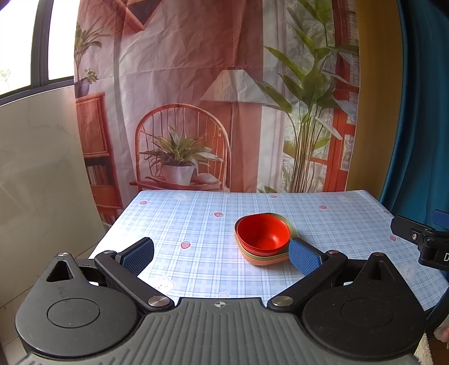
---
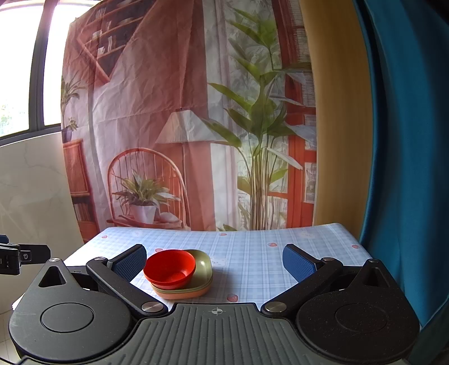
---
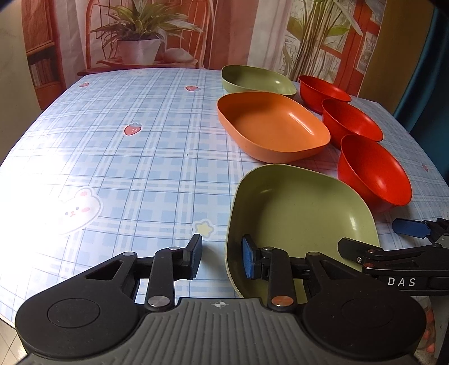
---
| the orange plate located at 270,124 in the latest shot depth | 29 cm |
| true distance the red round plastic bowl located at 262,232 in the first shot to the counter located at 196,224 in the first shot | 19 cm |
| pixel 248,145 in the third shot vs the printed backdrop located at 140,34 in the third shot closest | Pixel 248,145 in the third shot |
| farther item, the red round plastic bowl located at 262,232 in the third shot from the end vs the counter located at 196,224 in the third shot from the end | The counter |
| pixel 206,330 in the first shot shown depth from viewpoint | 5 cm |
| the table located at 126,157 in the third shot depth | 22 cm |
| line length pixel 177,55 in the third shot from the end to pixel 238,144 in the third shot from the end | 40 cm |
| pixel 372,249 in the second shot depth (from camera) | 53 cm |
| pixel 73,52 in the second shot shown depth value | 78 cm |
